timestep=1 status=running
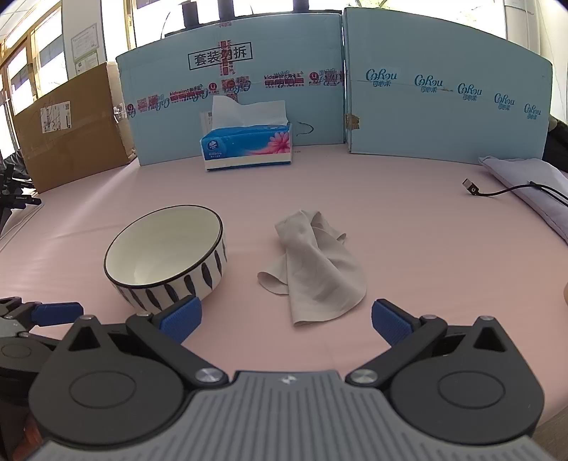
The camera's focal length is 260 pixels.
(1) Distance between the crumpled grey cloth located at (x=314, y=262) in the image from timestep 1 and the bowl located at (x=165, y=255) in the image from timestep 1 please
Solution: Roughly 0.149 meters
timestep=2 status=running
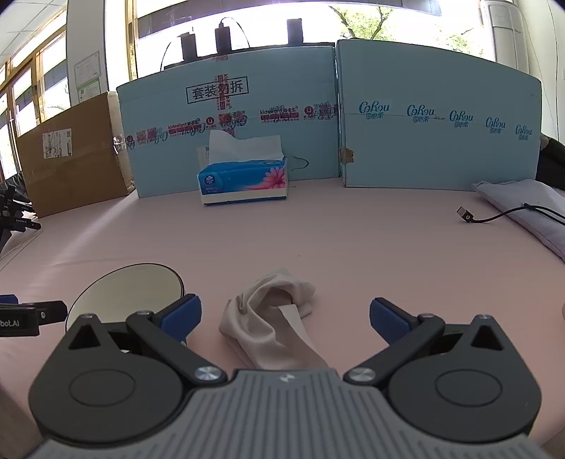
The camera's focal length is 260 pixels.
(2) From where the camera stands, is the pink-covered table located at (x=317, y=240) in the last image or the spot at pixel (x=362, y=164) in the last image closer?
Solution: The pink-covered table located at (x=317, y=240) in the last image
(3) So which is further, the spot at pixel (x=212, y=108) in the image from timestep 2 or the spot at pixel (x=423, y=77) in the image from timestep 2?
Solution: The spot at pixel (x=212, y=108) in the image from timestep 2
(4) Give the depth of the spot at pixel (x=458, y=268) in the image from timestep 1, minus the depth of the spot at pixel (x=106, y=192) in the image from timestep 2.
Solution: -0.361 meters
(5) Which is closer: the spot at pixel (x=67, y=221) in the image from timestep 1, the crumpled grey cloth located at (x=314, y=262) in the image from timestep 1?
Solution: The crumpled grey cloth located at (x=314, y=262) in the image from timestep 1
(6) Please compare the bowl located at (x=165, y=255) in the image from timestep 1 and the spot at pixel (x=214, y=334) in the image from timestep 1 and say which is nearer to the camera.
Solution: The spot at pixel (x=214, y=334) in the image from timestep 1
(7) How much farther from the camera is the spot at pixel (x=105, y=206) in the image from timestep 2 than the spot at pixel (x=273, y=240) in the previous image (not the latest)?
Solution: 0.272 meters
